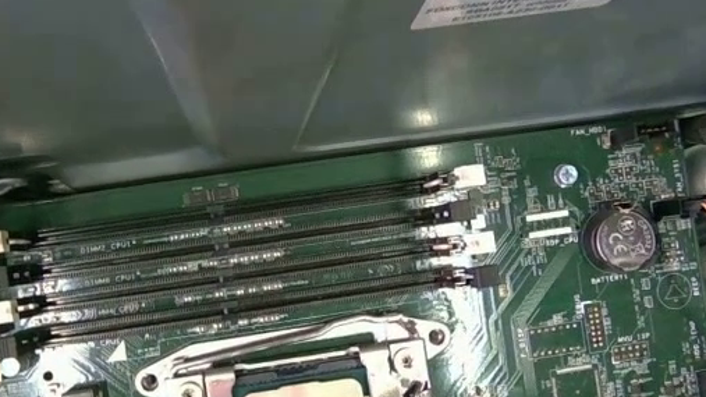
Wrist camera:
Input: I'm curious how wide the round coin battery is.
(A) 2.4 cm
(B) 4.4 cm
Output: (A)
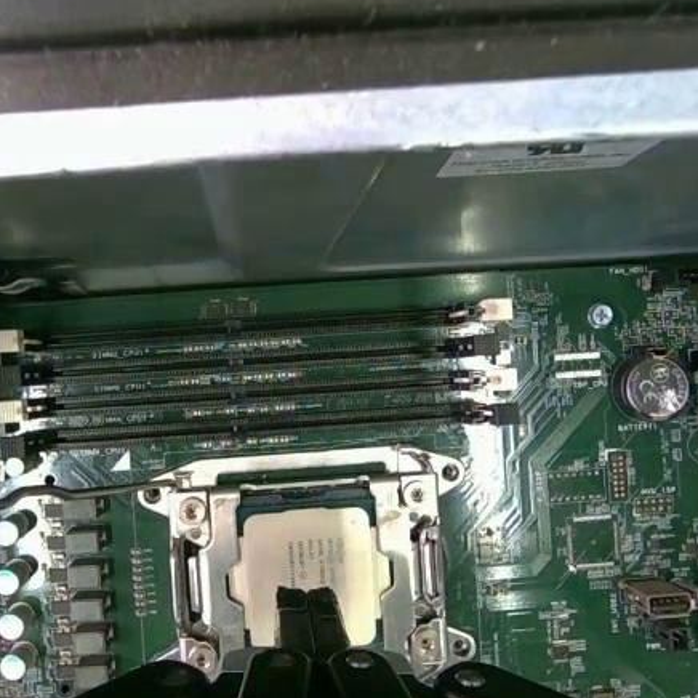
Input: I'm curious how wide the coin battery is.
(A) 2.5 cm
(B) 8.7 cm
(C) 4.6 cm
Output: (A)
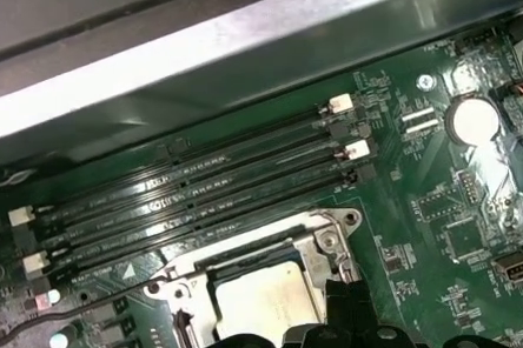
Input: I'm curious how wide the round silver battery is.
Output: 2.4 cm.
